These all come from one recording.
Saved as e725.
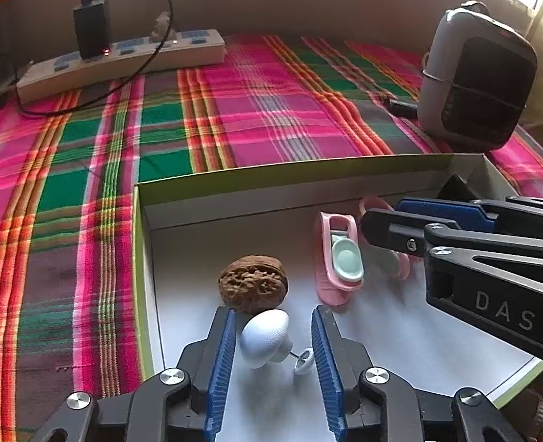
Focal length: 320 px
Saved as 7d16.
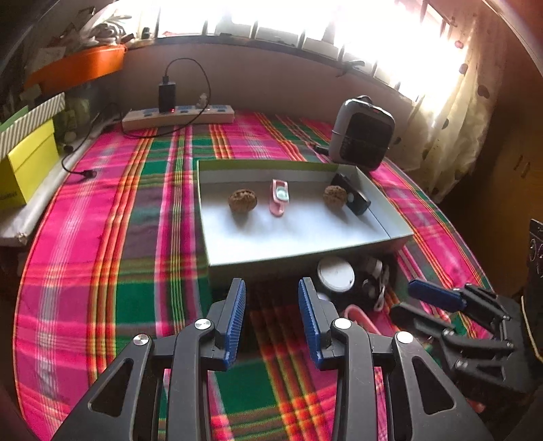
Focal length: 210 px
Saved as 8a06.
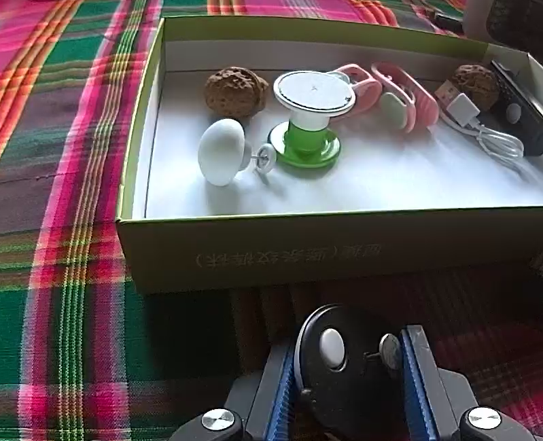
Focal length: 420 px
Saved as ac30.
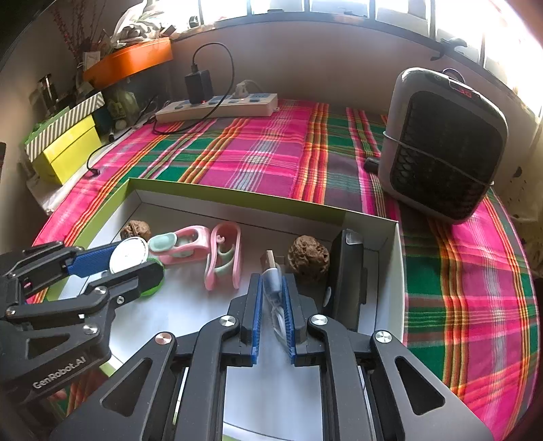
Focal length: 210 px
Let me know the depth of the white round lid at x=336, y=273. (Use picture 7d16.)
6.4 in.

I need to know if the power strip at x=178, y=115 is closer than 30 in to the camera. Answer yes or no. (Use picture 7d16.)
Yes.

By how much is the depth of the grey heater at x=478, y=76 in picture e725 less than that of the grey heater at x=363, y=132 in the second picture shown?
4.3 in.

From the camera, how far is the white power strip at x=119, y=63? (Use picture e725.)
11.4 in.

